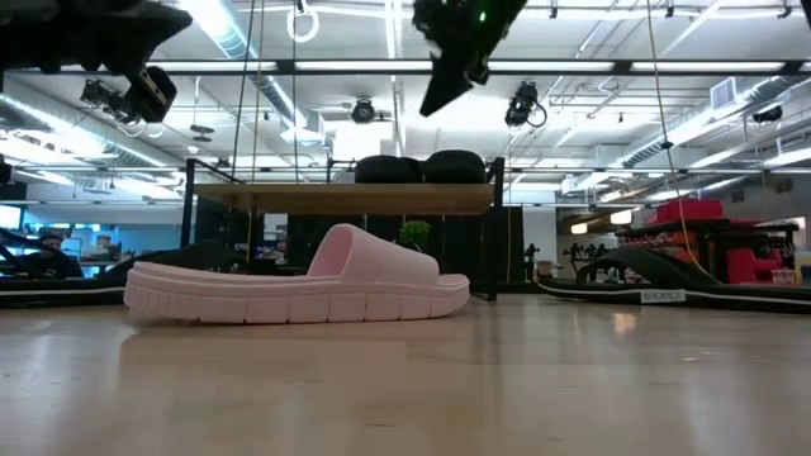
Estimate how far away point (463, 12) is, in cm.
49.7
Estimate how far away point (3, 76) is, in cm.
39.7
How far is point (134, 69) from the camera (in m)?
0.382
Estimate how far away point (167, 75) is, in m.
0.442
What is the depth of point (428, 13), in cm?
49.3
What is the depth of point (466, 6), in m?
0.499
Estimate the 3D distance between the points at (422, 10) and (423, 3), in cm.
0.8
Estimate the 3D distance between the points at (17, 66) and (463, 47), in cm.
42.8
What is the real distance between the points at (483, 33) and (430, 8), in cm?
7.0
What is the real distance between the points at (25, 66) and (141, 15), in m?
0.140
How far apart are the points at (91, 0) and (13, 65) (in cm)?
11.9
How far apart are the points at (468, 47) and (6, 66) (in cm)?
44.2
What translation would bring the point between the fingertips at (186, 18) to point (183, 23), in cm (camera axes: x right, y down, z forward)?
-0.2, 0.5, -0.2
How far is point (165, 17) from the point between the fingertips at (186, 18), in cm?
1.7
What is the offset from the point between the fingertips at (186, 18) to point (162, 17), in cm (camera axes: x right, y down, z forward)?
-1.5, 0.4, -1.1
